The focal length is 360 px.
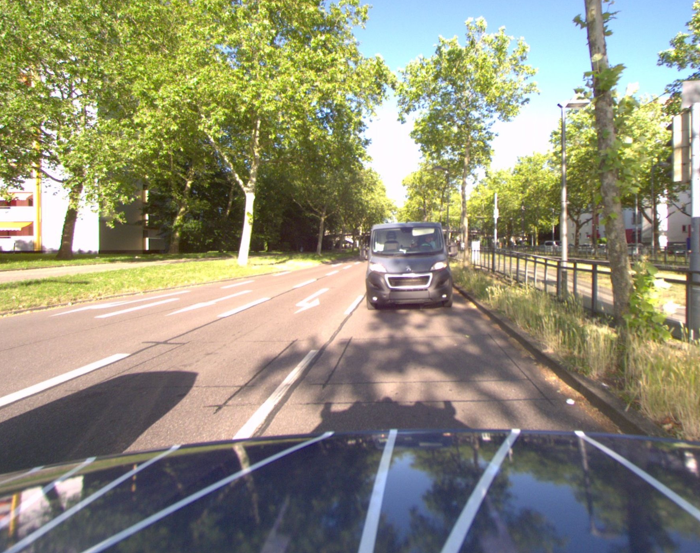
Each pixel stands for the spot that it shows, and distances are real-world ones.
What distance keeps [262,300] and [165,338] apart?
4.68 m

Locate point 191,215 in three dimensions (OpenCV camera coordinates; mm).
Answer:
(-15975, -6387, 39130)

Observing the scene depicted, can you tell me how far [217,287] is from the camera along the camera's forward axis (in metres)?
16.9

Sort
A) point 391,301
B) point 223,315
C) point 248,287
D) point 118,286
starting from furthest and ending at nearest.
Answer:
1. point 248,287
2. point 118,286
3. point 223,315
4. point 391,301

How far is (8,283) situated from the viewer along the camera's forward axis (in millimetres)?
14207

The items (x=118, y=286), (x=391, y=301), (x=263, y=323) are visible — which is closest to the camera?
(x=391, y=301)

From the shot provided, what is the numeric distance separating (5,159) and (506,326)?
2063 cm

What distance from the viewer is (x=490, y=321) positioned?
22.6 feet

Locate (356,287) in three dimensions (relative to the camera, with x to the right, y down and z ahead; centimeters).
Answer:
(35, 42, 1475)

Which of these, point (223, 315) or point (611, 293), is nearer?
point (611, 293)

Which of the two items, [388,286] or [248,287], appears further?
[248,287]

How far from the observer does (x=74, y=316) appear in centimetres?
1058

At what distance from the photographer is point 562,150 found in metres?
7.13

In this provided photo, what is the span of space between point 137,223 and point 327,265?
1944 cm

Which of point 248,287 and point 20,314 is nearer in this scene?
point 20,314

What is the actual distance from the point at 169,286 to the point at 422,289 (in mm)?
11660

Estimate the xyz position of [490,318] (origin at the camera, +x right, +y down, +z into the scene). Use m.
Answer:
(2.86, 0.84, 7.08)

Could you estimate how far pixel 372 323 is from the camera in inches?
312

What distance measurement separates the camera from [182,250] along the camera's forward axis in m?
37.5

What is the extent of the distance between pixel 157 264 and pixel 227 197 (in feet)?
68.2

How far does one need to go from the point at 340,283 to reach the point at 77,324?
31.3 ft

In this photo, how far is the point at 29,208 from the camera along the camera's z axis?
3740 cm

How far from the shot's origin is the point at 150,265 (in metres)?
21.8
